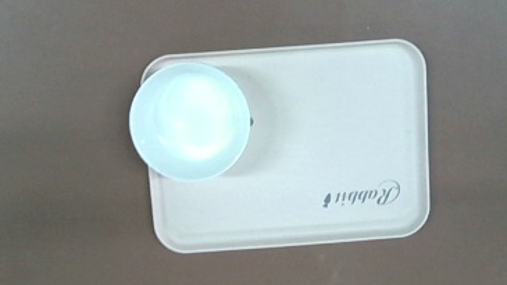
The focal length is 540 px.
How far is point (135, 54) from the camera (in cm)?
57.8
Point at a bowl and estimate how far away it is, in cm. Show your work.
Location: (188, 118)
Edges: (129, 121), (250, 121)
Apparent size = 250 - 129 = 121 px
True size ~ 11.9 cm
Distance from the camera = focal length * true size / apparent size = 540 * 11.9 / 121 = 53.1 cm
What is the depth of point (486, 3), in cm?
57.5
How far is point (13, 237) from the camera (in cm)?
60.2
